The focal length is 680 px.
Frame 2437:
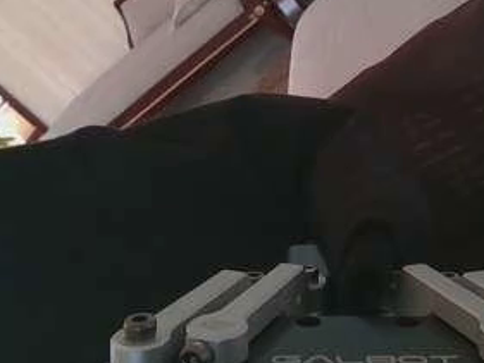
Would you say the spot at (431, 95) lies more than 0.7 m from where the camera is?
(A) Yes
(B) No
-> (B) No
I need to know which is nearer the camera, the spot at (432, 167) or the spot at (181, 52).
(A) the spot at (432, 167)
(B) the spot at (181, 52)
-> (A) the spot at (432, 167)
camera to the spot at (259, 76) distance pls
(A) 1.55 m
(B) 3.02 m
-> (B) 3.02 m
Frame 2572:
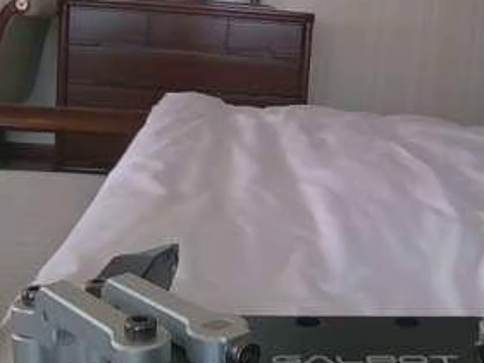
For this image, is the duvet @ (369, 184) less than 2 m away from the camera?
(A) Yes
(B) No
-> (A) Yes
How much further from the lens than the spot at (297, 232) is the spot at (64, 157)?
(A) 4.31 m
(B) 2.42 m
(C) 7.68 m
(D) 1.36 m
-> (B) 2.42 m
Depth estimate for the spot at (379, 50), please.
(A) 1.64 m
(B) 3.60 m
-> (B) 3.60 m
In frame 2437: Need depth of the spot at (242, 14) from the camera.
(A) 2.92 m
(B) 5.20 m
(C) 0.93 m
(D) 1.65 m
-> (A) 2.92 m
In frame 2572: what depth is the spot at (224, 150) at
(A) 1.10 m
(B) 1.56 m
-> (A) 1.10 m
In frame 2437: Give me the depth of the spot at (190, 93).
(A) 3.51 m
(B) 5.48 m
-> (A) 3.51 m
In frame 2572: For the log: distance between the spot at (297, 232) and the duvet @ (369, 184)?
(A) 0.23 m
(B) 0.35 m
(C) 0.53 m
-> (A) 0.23 m
